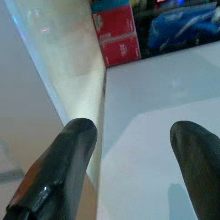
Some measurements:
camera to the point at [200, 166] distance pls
About 0.069m.
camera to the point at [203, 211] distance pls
About 0.069m.
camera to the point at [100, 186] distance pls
About 0.239m.
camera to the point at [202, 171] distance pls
About 0.068m.
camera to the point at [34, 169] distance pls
About 0.064m.
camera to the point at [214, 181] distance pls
About 0.060m.
